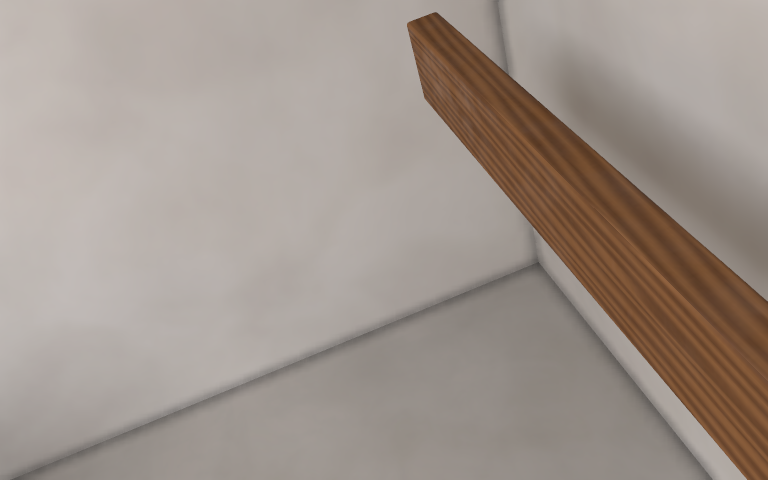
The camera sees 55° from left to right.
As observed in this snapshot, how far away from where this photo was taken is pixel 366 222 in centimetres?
176.2

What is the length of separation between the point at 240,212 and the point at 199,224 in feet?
0.305

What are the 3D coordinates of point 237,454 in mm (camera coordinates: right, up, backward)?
(-349, -511, -1759)

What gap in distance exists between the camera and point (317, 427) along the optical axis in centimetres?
176.1

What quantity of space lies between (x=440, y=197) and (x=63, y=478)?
116.7cm

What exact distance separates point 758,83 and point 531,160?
306 mm

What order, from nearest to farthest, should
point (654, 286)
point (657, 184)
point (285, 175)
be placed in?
point (654, 286) → point (657, 184) → point (285, 175)

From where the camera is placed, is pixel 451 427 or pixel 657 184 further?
pixel 451 427

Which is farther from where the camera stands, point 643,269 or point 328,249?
point 328,249

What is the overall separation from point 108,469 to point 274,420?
1.412 ft

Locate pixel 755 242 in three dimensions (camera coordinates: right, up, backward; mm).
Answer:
(493, -3, -979)

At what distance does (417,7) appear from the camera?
1.502m

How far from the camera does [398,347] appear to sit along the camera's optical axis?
189.3 cm

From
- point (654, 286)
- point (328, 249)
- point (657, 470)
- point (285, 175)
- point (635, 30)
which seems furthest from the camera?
point (328, 249)

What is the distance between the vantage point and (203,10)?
1381 mm

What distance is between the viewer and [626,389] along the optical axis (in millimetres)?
1629

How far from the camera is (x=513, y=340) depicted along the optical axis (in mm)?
1816

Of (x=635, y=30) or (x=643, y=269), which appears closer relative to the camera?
(x=643, y=269)

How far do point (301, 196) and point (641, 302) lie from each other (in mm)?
1123

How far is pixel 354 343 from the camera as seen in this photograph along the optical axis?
6.374ft

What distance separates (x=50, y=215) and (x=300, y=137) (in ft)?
1.765

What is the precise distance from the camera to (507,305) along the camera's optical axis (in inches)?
75.21

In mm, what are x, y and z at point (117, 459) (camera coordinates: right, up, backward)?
(-665, -548, -1840)
